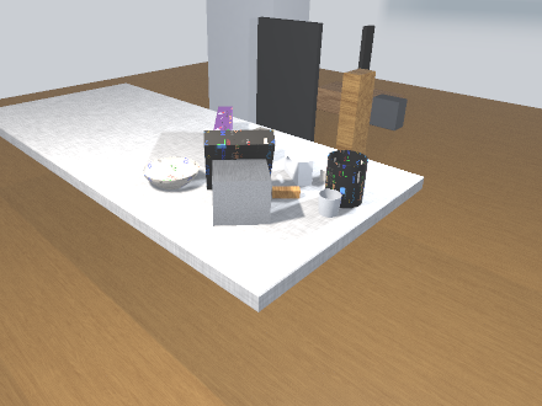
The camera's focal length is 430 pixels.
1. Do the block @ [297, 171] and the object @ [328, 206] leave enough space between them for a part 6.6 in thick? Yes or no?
No.
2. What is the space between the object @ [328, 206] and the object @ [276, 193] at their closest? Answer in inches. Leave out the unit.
1.9
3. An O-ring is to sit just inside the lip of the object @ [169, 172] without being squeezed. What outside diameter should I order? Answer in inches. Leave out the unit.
4.3
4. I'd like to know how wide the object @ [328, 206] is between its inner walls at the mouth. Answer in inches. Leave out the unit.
1.5
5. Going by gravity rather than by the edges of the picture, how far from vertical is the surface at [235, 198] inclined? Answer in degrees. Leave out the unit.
0
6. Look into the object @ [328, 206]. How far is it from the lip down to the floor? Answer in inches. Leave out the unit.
1.3
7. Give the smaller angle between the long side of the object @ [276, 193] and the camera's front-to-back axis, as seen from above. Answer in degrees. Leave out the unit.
87
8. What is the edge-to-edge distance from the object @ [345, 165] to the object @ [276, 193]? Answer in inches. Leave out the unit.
1.8
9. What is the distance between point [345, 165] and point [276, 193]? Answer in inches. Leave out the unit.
5.5
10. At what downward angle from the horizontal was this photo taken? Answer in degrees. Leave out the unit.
29
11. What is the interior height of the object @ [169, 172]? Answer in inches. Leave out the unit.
1.0
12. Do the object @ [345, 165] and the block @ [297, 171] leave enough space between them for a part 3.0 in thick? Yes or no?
No.
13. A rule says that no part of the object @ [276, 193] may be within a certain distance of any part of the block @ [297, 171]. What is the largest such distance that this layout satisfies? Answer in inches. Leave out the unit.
1.3
